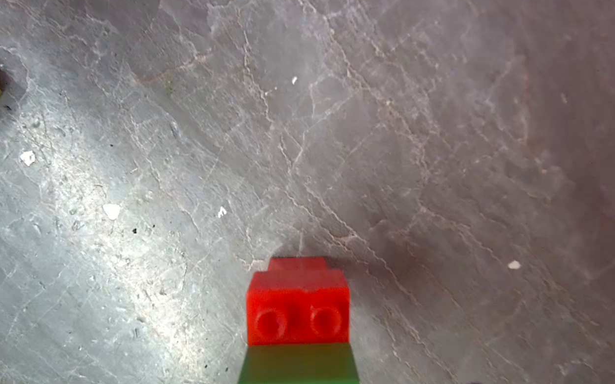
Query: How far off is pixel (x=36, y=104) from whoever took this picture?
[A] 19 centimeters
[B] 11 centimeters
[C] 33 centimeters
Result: [A] 19 centimeters
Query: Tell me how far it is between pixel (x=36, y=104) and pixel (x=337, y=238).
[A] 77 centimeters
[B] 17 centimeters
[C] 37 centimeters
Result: [B] 17 centimeters
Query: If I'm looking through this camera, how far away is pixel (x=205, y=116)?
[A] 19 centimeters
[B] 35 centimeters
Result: [A] 19 centimeters
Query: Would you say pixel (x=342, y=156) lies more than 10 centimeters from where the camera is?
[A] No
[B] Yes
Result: [B] Yes
